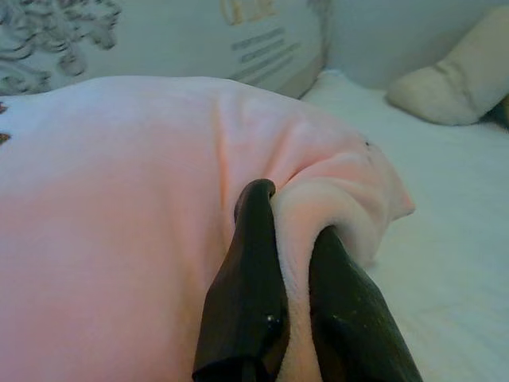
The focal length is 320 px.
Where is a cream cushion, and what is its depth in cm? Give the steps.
Position in the image: (452, 75)
Opposite edges: (448, 53), (489, 110)
Size in pixels = √((489 - 448)² + (110 - 53)²) = 70 px
Physical size ≈ 17.6 cm
Distance from the camera = focal length × physical size / size in pixels = 320 × 17.6 / 70 = 80.5 cm
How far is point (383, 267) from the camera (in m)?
0.401
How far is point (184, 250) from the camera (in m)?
0.083
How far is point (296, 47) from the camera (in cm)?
79.4
